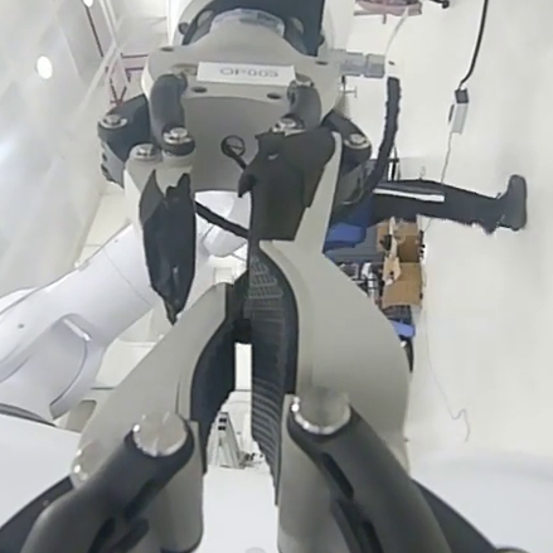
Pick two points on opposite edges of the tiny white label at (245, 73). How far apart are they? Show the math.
Real size ≈ 3.5 cm
Endpoints: (198, 70), (295, 77)
Size in the image = √((295 - 198)² + (77 - 70)²) = 97 px
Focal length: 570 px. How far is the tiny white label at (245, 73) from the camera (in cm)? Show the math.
Distance = focal length × real size / size in the image = 570 × 3.5 / 97 = 20.6 cm
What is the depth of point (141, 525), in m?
0.08
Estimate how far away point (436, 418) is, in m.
4.22
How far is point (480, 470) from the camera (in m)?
0.41
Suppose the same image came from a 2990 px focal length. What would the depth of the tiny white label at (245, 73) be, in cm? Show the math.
Distance = focal length × real size / size in the image = 2990 × 3.5 / 97 = 107.9 cm
